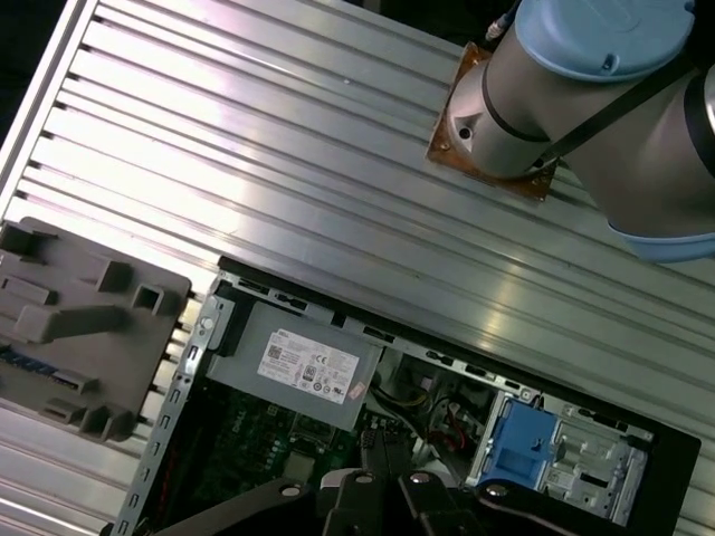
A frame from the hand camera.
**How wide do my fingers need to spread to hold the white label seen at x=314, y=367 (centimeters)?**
4.2

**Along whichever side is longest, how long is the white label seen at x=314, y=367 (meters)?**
0.078

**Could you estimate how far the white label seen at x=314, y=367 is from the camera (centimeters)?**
38.0

